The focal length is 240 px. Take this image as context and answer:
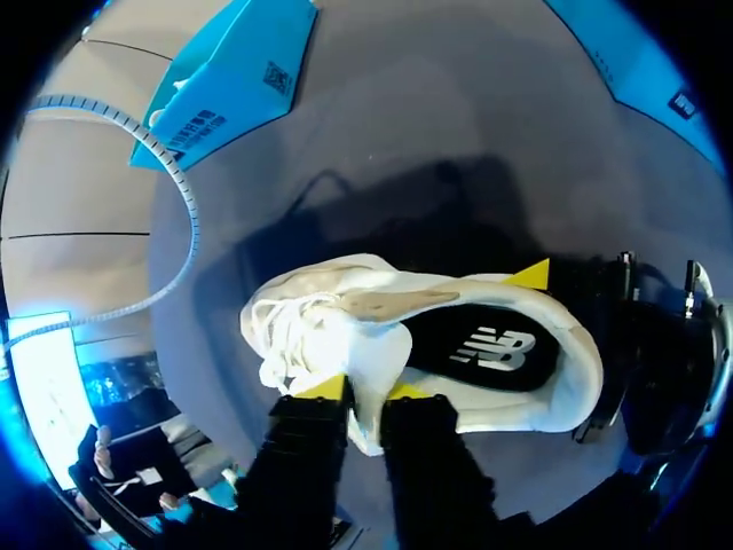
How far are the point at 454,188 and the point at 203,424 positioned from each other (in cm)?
69.5

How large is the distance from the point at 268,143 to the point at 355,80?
5.52 inches

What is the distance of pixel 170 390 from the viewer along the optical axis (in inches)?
20.42

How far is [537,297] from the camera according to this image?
0.325 ft

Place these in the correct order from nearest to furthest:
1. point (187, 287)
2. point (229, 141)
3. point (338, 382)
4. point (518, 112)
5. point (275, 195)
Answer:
1. point (338, 382)
2. point (518, 112)
3. point (275, 195)
4. point (229, 141)
5. point (187, 287)

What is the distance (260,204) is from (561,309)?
31.5 cm

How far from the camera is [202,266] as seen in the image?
0.345 meters

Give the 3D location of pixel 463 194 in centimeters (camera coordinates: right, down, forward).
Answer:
(8.3, -7.3, 18.3)

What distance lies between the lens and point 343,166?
22.6cm

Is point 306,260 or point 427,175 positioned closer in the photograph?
point 427,175

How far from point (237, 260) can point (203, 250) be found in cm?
10.9

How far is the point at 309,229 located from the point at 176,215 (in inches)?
15.30

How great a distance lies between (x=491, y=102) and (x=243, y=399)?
20.04 inches

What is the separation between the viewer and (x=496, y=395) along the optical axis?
131 millimetres

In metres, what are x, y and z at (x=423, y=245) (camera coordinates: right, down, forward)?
(0.050, -0.030, 0.200)

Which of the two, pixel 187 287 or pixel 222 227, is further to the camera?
pixel 187 287

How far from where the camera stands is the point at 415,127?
0.193m

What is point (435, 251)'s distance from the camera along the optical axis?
0.644ft

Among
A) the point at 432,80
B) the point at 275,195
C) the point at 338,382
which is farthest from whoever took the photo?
the point at 275,195

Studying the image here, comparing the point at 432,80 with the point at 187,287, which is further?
the point at 187,287

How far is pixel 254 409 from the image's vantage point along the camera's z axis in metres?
0.315

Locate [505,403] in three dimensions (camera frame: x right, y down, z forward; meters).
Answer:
(0.090, 0.079, 0.121)

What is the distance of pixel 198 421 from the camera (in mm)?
439
